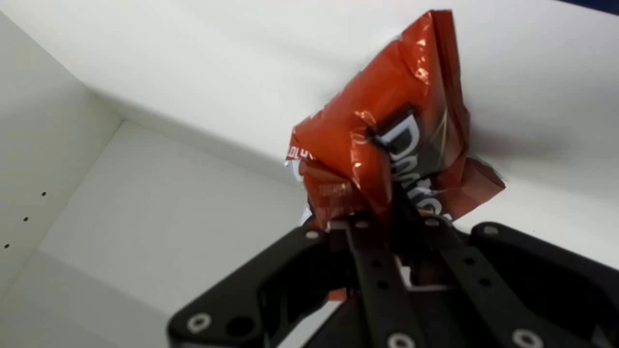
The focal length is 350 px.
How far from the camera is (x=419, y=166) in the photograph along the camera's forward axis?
15.3cm

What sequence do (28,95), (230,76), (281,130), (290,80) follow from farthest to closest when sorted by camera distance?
(28,95)
(281,130)
(230,76)
(290,80)

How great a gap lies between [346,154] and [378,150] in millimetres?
12

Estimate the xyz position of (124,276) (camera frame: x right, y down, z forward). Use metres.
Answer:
(-0.214, 0.116, 0.405)

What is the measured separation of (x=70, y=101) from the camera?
39.2 cm

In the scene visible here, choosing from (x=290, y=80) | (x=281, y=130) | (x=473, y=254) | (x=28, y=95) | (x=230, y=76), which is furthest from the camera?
(x=28, y=95)

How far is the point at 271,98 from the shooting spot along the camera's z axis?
0.241m

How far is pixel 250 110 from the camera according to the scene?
275 millimetres

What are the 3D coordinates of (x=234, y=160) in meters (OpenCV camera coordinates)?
(-0.093, -0.017, 0.426)

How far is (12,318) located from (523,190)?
0.520m

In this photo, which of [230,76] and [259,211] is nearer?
[230,76]

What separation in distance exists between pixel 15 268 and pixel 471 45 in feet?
1.664

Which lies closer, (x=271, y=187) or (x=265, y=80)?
(x=265, y=80)

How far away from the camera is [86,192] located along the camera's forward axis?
17.37 inches

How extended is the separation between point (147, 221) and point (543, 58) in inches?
16.52

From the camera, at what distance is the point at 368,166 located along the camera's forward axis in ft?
0.439

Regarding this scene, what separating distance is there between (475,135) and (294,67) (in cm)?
10.1

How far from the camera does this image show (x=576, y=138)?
0.499ft

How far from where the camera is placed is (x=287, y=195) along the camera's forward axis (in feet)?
1.388

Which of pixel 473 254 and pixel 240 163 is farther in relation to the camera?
pixel 240 163

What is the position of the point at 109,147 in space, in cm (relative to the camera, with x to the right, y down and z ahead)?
(-26.3, -3.5, 46.1)

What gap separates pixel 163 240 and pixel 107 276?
7.3 centimetres

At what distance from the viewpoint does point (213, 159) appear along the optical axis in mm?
444
